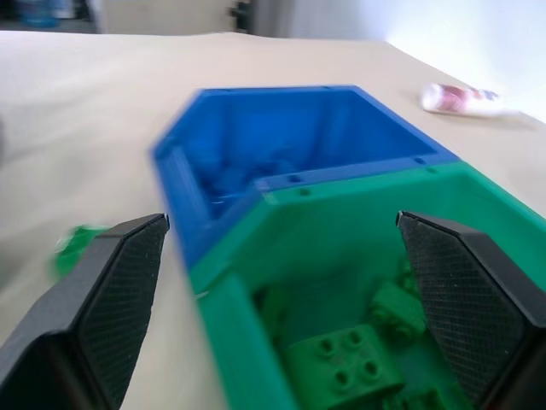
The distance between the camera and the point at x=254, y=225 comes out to 6.3 inches.
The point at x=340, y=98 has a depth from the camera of 11.6 inches.
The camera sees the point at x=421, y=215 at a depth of 3.6 inches.
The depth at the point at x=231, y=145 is 10.9 inches.
